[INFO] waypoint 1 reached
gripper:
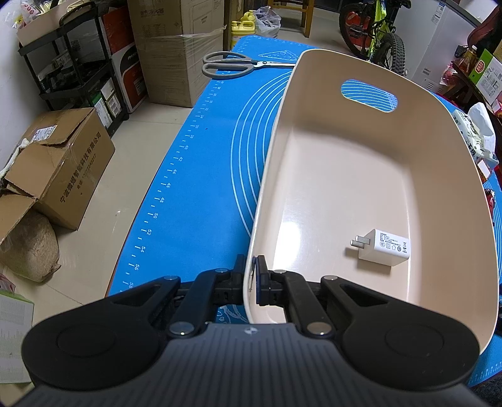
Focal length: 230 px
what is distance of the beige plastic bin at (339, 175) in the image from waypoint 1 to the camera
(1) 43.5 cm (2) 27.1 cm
2
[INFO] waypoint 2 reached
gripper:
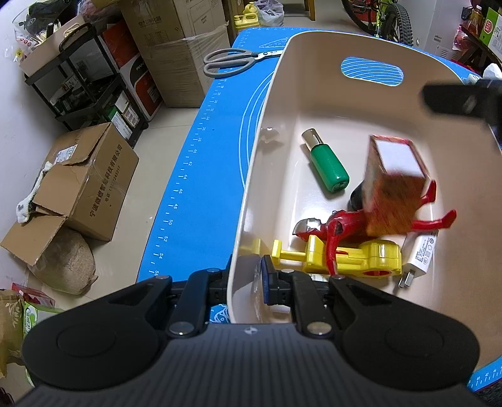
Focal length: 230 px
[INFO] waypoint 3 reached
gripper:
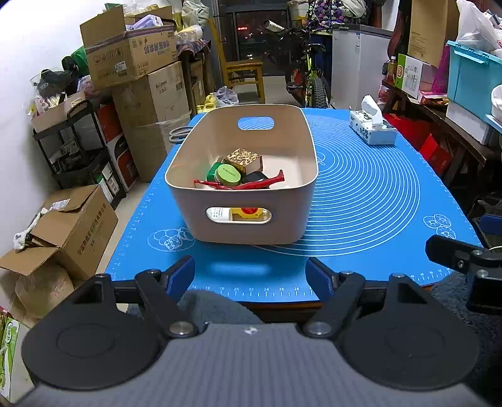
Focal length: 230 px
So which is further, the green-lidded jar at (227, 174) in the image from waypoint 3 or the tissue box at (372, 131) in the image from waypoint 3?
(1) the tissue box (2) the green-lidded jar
1
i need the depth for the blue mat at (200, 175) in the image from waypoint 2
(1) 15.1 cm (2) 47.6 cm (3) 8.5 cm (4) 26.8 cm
4
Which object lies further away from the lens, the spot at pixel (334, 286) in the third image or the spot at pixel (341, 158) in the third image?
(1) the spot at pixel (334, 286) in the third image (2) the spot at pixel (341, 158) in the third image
2
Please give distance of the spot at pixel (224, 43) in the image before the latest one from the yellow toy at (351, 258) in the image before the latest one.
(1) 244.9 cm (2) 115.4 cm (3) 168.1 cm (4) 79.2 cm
2
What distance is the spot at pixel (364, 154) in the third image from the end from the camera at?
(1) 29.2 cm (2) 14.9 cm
1
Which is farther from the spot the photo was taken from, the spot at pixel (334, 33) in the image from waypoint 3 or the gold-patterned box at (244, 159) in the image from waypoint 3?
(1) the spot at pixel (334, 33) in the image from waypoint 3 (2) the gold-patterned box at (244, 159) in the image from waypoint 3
1
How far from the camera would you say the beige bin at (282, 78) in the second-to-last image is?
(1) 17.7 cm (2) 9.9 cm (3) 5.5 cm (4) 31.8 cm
1
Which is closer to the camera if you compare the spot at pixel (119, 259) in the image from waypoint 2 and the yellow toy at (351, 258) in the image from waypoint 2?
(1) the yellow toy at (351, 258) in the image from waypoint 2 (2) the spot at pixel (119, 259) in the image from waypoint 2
1
